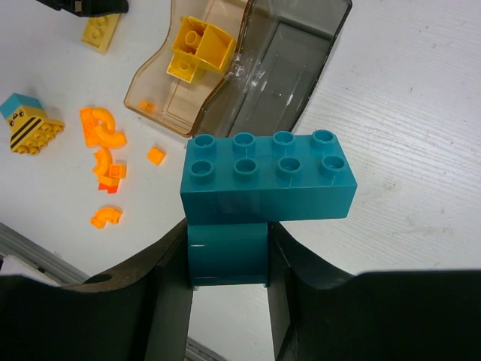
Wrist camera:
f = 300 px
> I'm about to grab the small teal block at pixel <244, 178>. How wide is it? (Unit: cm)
3.8
